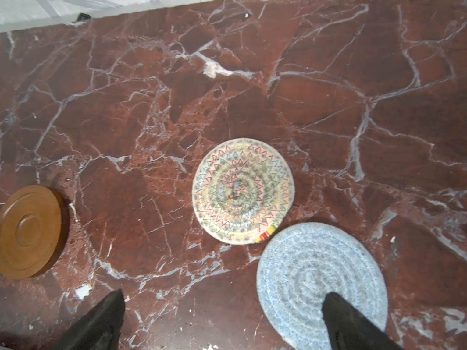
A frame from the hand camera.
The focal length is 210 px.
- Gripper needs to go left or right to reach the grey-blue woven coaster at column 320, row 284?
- Right, as far as I can tell.
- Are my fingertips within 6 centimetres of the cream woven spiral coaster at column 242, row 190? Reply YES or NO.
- NO.
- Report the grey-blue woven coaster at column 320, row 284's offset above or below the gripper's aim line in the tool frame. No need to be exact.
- The gripper should go 0.07 metres down.
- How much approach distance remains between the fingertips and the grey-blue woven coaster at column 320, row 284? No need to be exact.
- 0.06 metres in the pointing direction.
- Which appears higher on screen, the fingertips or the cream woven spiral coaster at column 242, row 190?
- The cream woven spiral coaster at column 242, row 190 is higher in the photo.
